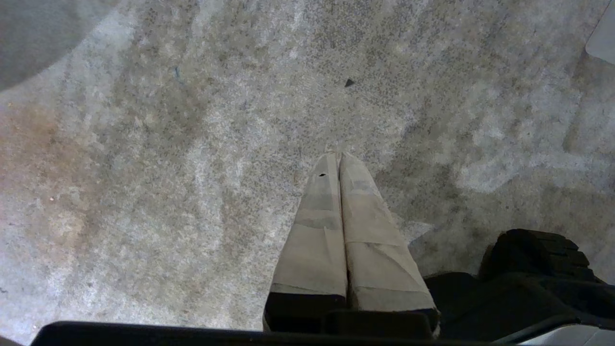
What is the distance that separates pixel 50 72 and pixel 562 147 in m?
0.77

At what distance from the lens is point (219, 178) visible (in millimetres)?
494

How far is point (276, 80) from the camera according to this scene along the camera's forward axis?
0.45 metres

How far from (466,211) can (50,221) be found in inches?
27.28

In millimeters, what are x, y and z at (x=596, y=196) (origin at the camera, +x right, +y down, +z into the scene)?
(455, 28, 486)

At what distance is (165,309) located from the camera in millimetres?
564

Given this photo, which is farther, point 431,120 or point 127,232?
point 127,232

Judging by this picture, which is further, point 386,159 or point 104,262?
point 104,262

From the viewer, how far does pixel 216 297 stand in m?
0.55

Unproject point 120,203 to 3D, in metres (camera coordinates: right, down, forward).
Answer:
(-0.306, 0.042, 0.513)

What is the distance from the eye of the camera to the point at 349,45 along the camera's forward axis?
0.44 metres

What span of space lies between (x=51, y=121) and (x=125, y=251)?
23.6 centimetres

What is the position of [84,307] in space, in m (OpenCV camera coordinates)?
(-0.409, 0.237, 0.573)

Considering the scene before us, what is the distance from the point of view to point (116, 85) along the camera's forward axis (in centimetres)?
46.2

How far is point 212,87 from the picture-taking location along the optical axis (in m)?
0.46

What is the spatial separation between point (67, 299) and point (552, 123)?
86.5 centimetres

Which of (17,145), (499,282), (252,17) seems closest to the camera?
(499,282)

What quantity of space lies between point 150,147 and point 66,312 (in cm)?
37.0

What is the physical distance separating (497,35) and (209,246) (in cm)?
53.8

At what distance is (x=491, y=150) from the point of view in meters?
0.47

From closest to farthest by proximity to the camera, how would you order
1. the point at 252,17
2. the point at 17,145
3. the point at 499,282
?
1. the point at 499,282
2. the point at 252,17
3. the point at 17,145

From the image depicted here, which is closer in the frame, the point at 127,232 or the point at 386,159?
the point at 386,159

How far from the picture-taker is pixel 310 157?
1.579 feet
